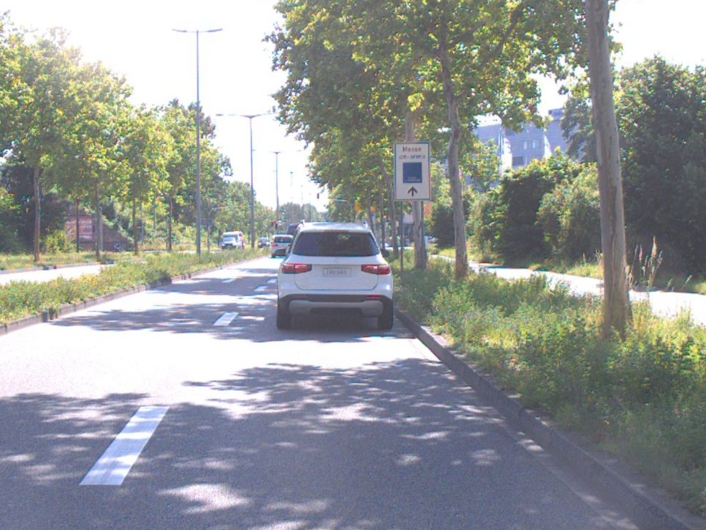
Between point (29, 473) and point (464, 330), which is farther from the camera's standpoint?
point (464, 330)

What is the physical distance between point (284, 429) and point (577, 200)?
39735mm

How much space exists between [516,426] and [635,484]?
2672mm

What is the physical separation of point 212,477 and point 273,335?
370 inches

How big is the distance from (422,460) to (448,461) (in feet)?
0.68

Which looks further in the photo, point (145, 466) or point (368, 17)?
point (368, 17)

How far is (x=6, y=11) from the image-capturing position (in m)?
43.0

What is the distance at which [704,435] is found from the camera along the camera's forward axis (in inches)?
272

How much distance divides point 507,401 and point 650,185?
2549 cm

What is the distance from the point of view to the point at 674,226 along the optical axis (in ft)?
113

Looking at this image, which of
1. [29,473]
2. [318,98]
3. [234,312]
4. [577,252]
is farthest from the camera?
[577,252]

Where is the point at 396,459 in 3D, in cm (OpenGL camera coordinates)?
(29, -124, -787)

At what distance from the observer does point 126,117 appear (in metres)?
72.1

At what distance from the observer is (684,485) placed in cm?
629

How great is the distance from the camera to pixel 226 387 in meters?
11.3

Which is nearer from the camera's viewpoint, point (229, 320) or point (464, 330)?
point (464, 330)

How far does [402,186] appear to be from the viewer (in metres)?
35.3

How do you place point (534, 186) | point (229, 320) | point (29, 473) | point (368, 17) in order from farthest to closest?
1. point (534, 186)
2. point (368, 17)
3. point (229, 320)
4. point (29, 473)

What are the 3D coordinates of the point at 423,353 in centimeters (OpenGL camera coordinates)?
(86, -104, -1440)

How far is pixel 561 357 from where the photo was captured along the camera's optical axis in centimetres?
977

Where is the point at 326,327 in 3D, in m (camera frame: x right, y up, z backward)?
(-0.42, -0.93, -18.20)

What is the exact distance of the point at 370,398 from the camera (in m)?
10.7

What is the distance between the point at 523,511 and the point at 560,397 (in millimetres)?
2634
